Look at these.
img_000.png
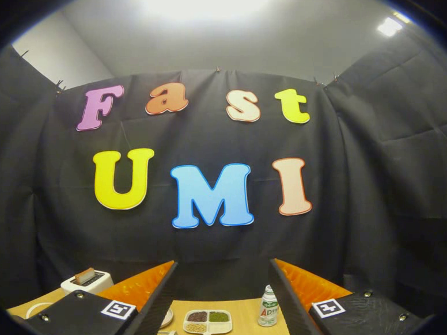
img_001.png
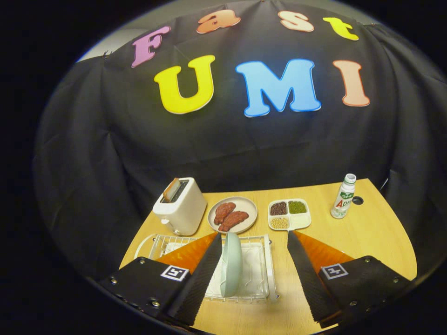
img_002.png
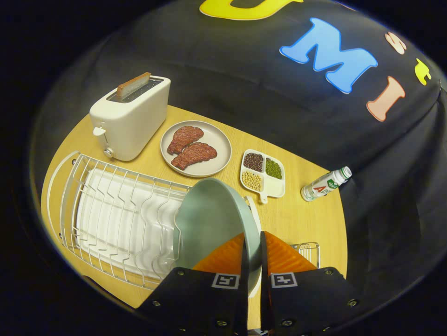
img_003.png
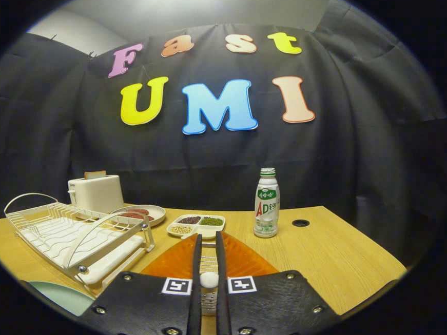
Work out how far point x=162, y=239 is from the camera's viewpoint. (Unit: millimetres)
371 mm.

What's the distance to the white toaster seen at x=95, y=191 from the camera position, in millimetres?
453 mm.

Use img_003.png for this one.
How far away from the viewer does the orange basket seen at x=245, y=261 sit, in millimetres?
90 mm.

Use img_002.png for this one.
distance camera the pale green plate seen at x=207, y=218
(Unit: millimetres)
219 mm.

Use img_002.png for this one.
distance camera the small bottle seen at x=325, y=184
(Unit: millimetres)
374 mm.

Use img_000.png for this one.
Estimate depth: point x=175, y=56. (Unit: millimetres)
1378 mm.

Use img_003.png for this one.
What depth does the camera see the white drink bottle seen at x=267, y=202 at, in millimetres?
362 mm.

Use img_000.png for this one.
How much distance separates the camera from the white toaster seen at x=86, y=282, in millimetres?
367 mm.

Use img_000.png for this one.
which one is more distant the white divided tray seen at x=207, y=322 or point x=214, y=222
Point x=214, y=222.

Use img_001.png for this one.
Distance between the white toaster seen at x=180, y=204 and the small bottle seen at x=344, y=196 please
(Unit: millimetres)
522 mm.

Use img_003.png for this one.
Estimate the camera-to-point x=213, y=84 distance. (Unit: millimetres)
687 mm.

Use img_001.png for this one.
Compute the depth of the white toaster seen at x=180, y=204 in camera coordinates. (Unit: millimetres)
486 mm.

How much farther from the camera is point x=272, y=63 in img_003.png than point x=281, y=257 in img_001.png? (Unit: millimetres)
313 mm.

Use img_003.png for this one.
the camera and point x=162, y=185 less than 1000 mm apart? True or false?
True.

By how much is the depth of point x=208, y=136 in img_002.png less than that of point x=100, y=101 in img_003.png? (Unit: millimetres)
256 mm.

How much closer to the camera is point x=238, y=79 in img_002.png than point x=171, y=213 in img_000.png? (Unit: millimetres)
259 mm.

